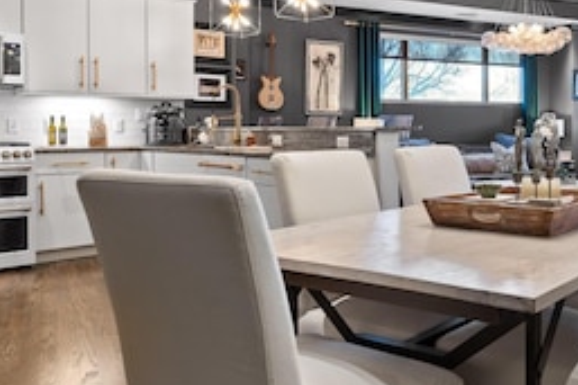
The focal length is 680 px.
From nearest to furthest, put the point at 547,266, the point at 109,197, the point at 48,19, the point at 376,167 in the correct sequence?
the point at 109,197
the point at 547,266
the point at 376,167
the point at 48,19

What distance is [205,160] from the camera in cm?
508

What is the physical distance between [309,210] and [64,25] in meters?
3.97

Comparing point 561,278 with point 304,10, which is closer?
point 561,278

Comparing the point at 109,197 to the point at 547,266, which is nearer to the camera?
the point at 109,197

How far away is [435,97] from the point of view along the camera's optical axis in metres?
10.0

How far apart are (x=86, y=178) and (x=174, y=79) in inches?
205

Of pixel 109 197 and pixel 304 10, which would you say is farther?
pixel 304 10

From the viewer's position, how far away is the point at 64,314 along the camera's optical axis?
4228mm

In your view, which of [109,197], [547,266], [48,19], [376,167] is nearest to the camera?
[109,197]

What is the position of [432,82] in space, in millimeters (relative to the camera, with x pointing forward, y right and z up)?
(9985, 2203, 1681)

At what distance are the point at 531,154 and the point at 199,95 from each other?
15.8 ft

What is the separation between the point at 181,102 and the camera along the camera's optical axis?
6.77m

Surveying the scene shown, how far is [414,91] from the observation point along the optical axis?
32.3 ft

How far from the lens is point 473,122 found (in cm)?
1037

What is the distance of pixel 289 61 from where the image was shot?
25.3 ft

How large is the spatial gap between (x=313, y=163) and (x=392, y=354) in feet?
3.50

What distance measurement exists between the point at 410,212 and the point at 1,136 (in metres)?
4.36

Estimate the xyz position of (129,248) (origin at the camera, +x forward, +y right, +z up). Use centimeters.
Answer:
(130, -28, -10)

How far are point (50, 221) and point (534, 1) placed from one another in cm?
640

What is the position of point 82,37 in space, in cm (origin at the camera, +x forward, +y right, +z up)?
(585, -164, 129)

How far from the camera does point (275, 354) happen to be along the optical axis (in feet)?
3.88

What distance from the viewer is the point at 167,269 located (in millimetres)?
1248
